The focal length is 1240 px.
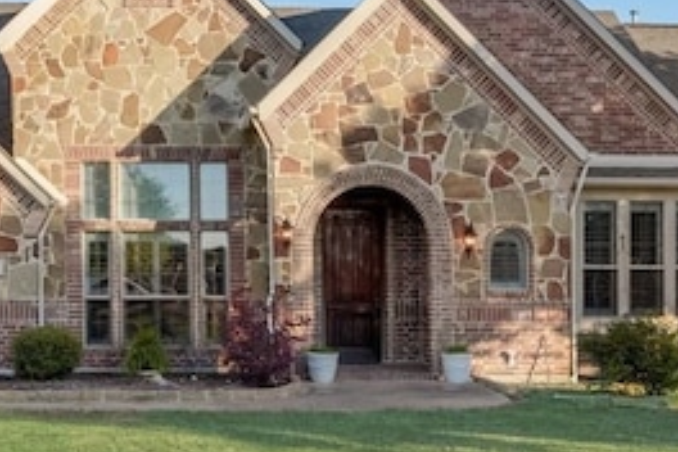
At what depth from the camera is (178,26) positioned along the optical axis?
19095 millimetres

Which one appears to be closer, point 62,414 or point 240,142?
point 62,414

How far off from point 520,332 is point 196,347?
16.0 feet

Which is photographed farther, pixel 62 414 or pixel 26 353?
pixel 26 353

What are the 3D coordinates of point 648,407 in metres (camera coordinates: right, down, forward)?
(3.77, 2.21, 15.47)

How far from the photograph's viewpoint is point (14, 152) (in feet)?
62.1

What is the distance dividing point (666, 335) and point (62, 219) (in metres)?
9.00

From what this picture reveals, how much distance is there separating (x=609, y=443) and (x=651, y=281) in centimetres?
812

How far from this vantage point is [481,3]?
66.9ft

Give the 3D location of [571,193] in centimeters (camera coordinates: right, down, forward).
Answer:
(336, -47, 1820)

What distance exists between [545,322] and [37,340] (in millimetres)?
7332

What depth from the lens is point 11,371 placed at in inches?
701

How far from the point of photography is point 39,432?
41.1ft

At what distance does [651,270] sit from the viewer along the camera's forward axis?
19.8m

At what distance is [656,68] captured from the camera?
943 inches

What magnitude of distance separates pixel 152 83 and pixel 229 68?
4.04 feet

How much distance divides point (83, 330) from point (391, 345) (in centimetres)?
486

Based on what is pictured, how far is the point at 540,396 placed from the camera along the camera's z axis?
638 inches

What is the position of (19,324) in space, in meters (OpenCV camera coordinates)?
(-4.75, 1.47, 18.15)

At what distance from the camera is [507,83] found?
17.8 metres
